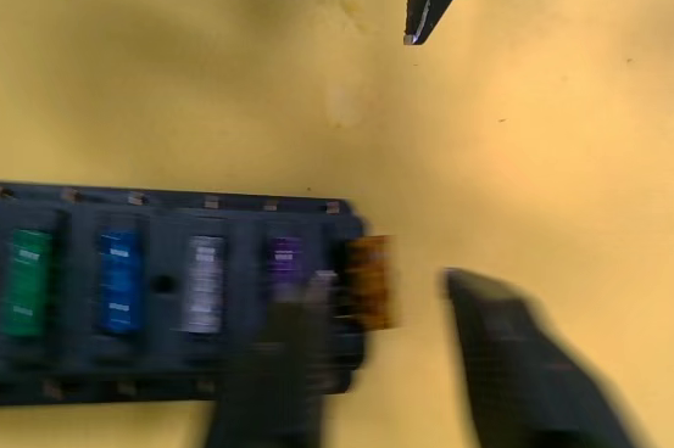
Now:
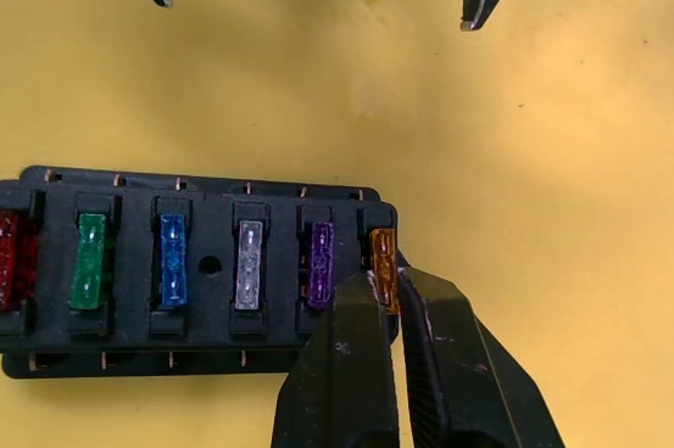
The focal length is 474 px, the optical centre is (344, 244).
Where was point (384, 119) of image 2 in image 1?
[362, 130]
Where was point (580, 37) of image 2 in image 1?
[565, 50]
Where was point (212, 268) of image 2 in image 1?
[165, 288]
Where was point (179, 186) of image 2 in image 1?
[139, 201]
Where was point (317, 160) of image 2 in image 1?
[290, 171]
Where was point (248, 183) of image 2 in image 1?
[211, 196]
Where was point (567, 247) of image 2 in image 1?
[554, 265]
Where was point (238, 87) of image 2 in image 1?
[207, 93]
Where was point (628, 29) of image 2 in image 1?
[613, 44]
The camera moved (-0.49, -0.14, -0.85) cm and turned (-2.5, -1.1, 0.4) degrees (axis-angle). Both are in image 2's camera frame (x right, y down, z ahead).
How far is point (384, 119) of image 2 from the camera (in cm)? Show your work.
In image 1: (362, 130)
Lens distortion: small
With the camera's turn undone = (362, 130) rotated by (2.5, 1.1, -0.4) degrees = (371, 108)
Parallax in x = 371 - 384 = -13 px
Pixels from centre = 371 - 344 = 27 px
Depth = (focal length × move right - pixels from centre × move ahead) / parallax = (474 × (-0.49) - 27 × (-0.85)) / (-13) = (-232.26 - (-22.95)) / (-13) = -209.31 / (-13) = 16.1 cm
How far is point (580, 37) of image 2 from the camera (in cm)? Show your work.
In image 1: (565, 50)
Lens distortion: small
With the camera's turn undone = (565, 50) rotated by (2.5, 1.1, -0.4) degrees = (579, 22)
Parallax in y = 22 - 37 = -15 px
Pixels from centre = 22 - 244 = -222 px
Depth = (focal length × move down - pixels from centre × move ahead) / parallax = (474 × (-0.14) - (-222) × (-0.85)) / (-15) = (-66.36 - 188.7) / (-15) = -255.06 / (-15) = 17.0 cm
